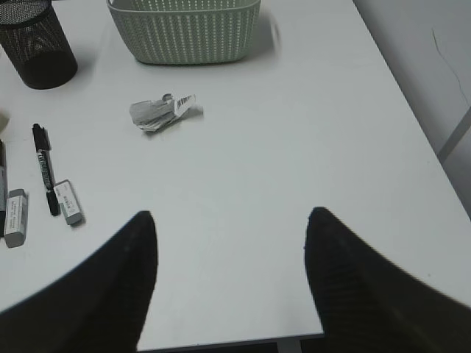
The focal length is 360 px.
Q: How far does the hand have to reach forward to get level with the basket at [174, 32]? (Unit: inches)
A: Measured along the approach axis, the fingertips are short of the basket at [174, 32] by 14.7 in.
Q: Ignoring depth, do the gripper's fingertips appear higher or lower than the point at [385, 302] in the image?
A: In the image, the gripper's fingertips appear higher than the point at [385, 302].
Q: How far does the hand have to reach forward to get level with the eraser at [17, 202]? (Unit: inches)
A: Measured along the approach axis, the fingertips are short of the eraser at [17, 202] by 8.6 in.
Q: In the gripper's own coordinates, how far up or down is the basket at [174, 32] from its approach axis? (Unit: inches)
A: The TCP, moving up or down in the end effector's frame to center on the basket at [174, 32], needs to go 1.4 in up.
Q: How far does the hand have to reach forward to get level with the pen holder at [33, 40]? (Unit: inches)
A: Measured along the approach axis, the fingertips are short of the pen holder at [33, 40] by 13.9 in.
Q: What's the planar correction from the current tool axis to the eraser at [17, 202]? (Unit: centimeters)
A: Aligning the claw with the eraser at [17, 202] in the tool frame takes 21.0 cm left and 11.1 cm down.
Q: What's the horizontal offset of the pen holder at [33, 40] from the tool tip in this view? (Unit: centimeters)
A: To be in line with the pen holder at [33, 40], the fingertips should slide 22.5 cm left.
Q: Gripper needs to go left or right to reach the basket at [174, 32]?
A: With respect to the fingers, the basket at [174, 32] is located on the left.
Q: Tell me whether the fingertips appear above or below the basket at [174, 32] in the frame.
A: The fingertips appear below the basket at [174, 32] in the frame.
